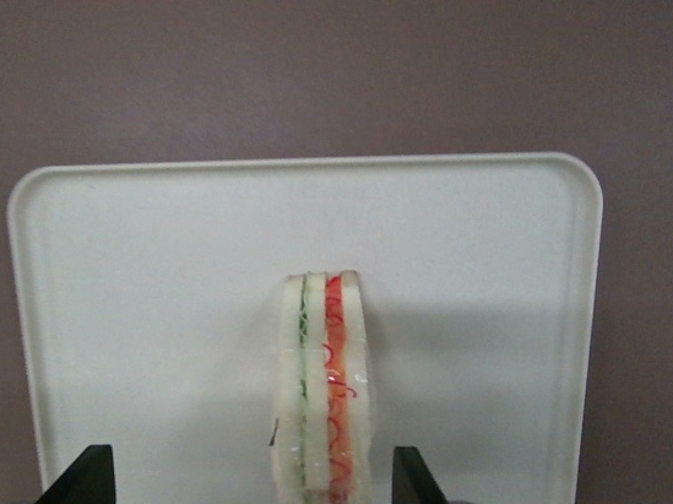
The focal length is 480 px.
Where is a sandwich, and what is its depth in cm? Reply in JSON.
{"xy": [321, 399], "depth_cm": 25.6}
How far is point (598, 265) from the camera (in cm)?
30.6
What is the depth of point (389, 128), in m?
0.299
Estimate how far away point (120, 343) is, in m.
0.331
